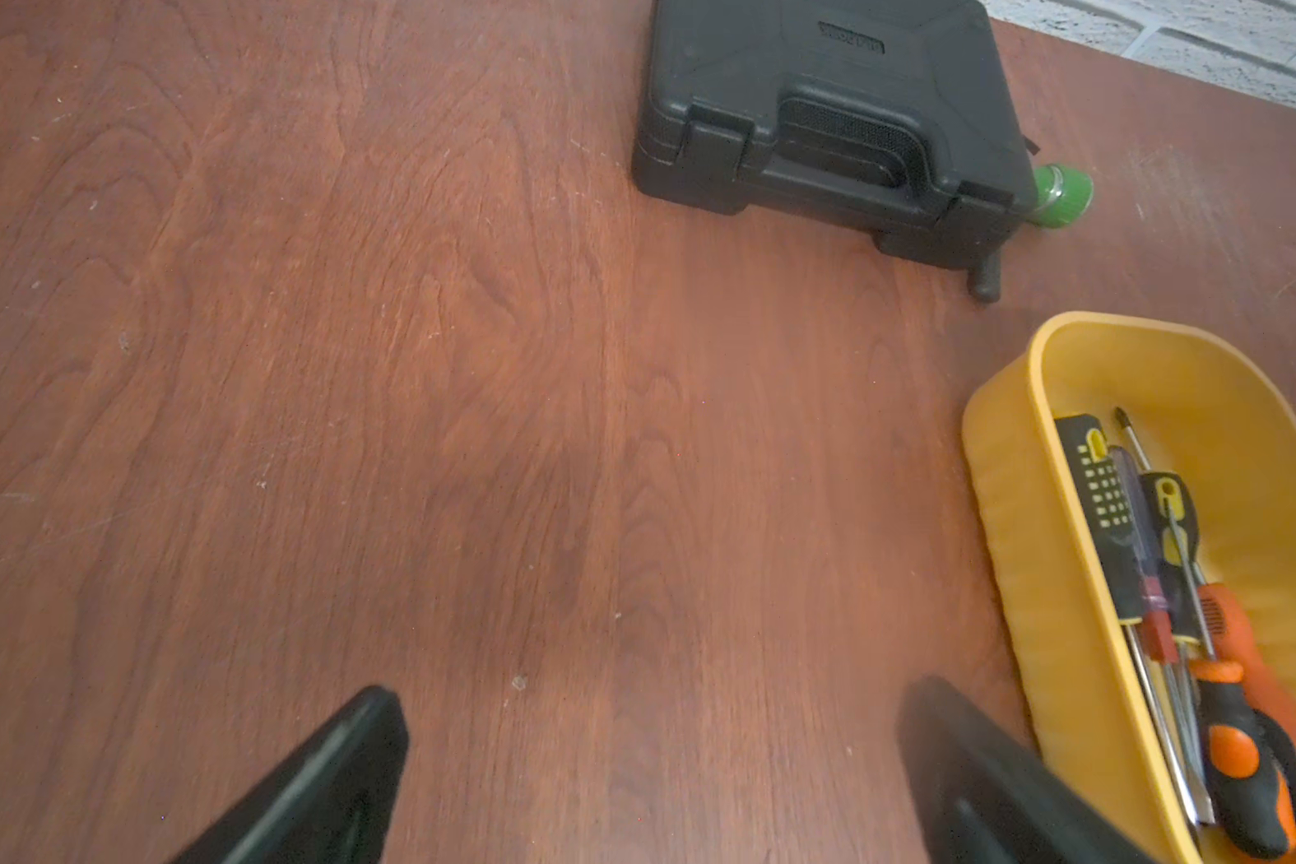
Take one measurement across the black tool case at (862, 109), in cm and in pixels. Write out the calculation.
True size ≈ 22.8 cm
Edges: (651, 43), (1030, 162)
Apparent size = √((1030 - 651)² + (162 - 43)²) = 397 px
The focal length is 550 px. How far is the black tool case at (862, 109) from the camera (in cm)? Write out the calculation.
Depth = focal length × true size / apparent size = 550 × 22.8 / 397 = 31.6 cm
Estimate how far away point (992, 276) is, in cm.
35.3
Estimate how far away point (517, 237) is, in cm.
30.1
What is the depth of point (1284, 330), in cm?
42.5
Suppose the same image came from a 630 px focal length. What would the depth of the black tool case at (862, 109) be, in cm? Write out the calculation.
Depth = focal length × true size / apparent size = 630 × 22.8 / 397 = 36.2 cm
